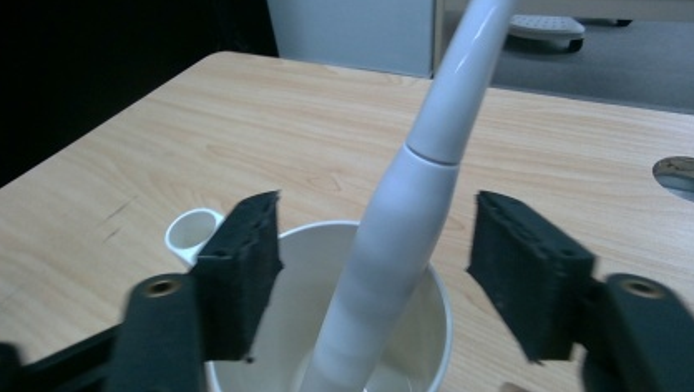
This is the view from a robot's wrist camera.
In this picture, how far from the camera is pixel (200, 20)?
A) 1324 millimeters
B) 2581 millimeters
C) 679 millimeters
A) 1324 millimeters
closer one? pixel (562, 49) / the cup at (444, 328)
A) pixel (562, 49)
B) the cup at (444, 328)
B) the cup at (444, 328)
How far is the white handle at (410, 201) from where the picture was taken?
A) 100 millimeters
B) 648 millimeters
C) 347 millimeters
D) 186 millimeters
A) 100 millimeters
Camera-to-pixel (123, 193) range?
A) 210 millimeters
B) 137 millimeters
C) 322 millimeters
C) 322 millimeters
